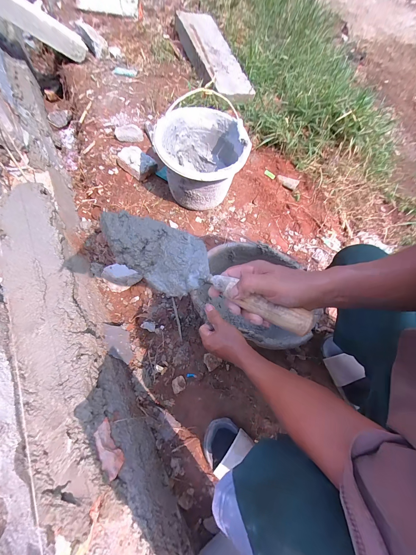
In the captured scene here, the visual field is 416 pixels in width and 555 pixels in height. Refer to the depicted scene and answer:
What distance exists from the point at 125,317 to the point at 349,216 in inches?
34.71

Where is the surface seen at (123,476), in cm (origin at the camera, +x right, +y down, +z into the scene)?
(-14.8, 35.1, 41.7)

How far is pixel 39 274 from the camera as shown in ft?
1.699

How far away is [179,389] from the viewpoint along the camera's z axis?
23.73 inches

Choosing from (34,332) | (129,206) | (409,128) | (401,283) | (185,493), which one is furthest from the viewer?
(409,128)

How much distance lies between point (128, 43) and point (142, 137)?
787 mm

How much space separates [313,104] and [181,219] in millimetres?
739

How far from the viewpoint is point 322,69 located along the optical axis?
3.809 feet

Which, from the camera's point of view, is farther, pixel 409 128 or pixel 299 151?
pixel 409 128

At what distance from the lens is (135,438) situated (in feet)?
1.627

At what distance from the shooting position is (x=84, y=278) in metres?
0.641

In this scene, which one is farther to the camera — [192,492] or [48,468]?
[192,492]

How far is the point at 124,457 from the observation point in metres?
0.437

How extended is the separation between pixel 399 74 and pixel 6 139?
221.8 cm

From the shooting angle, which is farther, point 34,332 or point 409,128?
point 409,128

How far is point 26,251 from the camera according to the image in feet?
1.785

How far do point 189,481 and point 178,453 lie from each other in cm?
6.2

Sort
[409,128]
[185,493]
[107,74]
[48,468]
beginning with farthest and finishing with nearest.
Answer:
[409,128]
[107,74]
[185,493]
[48,468]

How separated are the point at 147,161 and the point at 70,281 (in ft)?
1.551

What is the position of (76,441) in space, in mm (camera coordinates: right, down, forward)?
(-222, 275, 399)

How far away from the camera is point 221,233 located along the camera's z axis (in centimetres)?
77.4

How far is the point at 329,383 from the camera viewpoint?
0.661 metres

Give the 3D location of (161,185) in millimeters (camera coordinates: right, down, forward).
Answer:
(-154, -304, 786)
